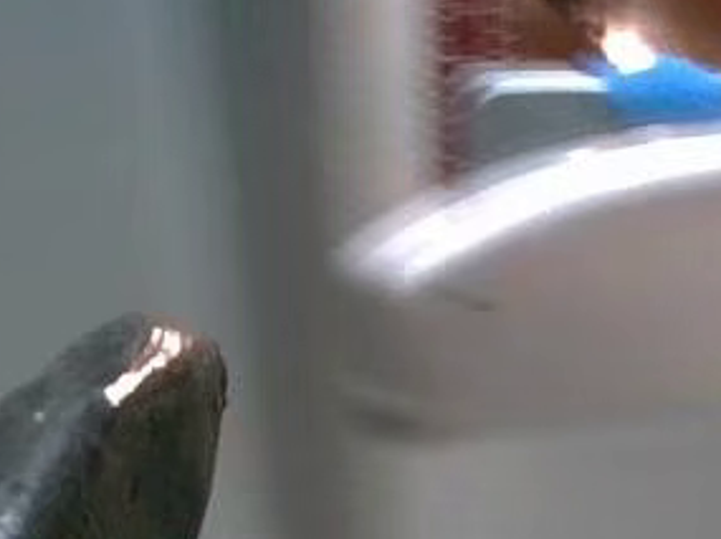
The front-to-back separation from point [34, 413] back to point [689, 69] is 73 centimetres.
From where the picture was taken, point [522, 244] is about 32 centimetres away.
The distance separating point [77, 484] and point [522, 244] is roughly 26 centimetres.
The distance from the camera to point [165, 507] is 9 centimetres.
